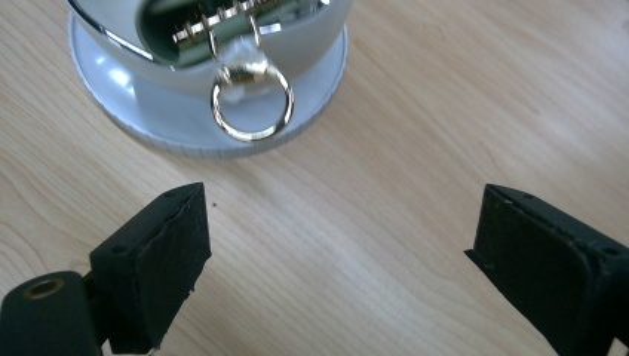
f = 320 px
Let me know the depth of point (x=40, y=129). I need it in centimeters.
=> 18.0 cm
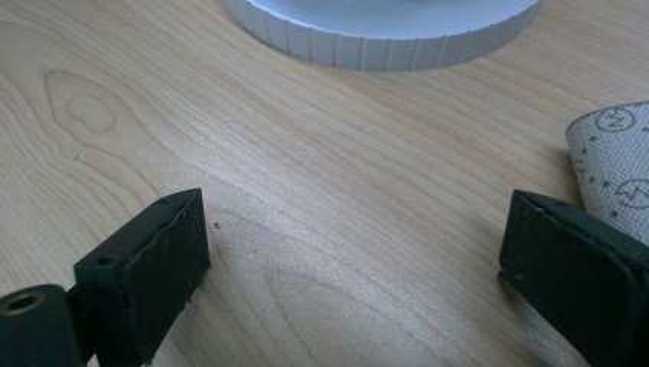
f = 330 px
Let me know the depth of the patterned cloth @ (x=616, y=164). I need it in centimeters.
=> 9.0 cm
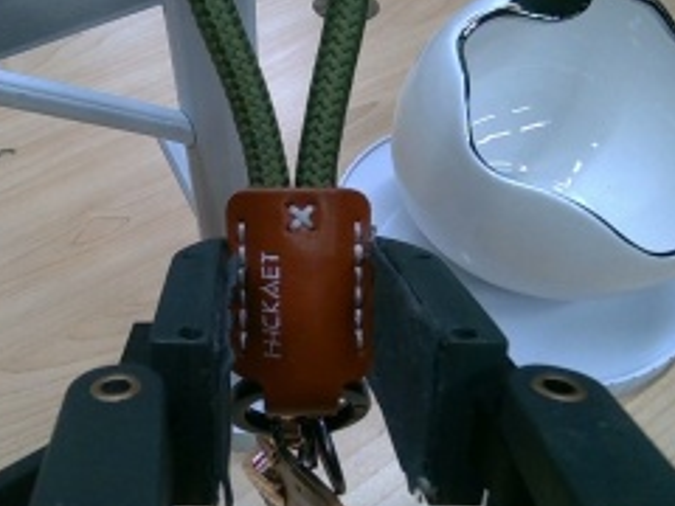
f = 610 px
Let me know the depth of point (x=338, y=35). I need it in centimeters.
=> 10.1 cm
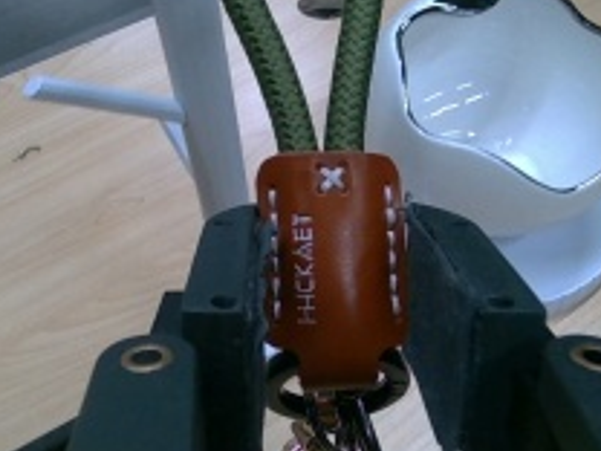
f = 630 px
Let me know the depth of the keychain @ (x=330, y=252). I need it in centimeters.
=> 9.6 cm
